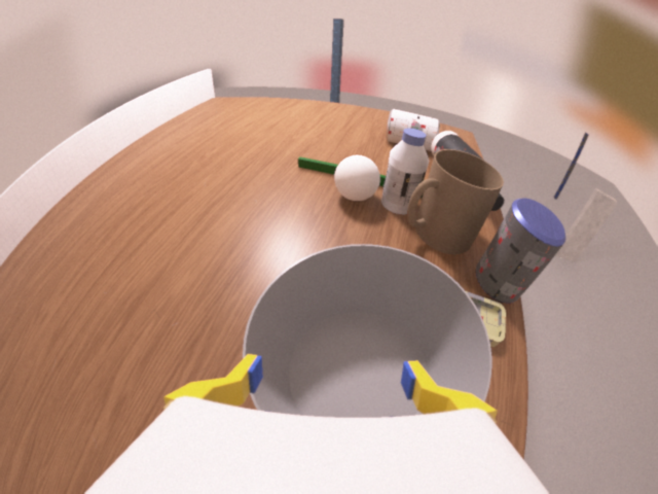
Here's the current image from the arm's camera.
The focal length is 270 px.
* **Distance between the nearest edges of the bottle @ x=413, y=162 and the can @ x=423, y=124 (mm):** 174
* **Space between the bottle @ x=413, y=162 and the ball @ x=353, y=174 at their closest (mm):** 8
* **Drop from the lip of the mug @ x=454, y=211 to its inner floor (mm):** 101
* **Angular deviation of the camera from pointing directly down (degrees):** 43
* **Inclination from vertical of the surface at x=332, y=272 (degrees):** 12
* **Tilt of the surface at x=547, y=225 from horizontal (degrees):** 0
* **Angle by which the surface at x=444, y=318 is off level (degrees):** 75
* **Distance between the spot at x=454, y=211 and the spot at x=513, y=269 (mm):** 94
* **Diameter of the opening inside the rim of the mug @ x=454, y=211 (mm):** 89
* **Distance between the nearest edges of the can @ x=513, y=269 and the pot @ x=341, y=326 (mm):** 95
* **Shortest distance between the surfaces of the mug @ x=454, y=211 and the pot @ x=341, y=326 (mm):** 95
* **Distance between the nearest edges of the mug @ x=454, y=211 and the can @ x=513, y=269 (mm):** 23
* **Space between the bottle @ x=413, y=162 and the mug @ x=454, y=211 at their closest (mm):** 10
